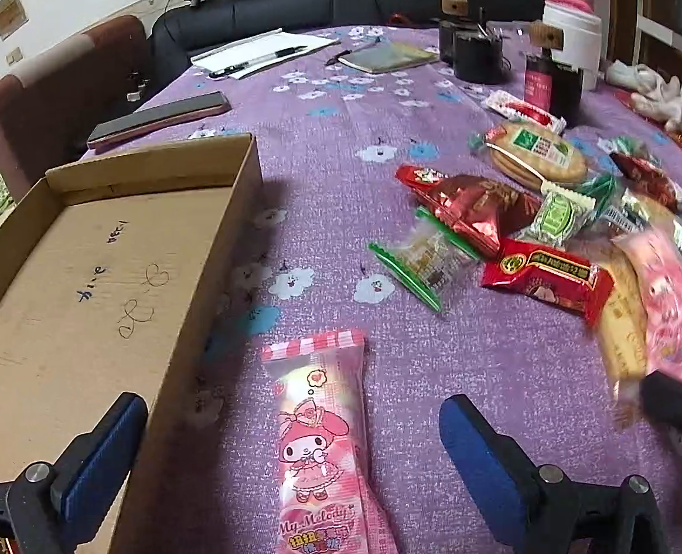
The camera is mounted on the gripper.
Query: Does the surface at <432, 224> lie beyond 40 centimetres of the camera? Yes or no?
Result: no
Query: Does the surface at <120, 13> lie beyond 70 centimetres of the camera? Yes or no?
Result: yes
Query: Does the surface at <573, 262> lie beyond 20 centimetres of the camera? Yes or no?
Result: no
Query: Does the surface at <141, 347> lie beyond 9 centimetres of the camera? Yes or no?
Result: yes
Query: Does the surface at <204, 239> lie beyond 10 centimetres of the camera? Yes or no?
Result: yes
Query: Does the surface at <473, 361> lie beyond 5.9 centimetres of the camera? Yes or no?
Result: yes
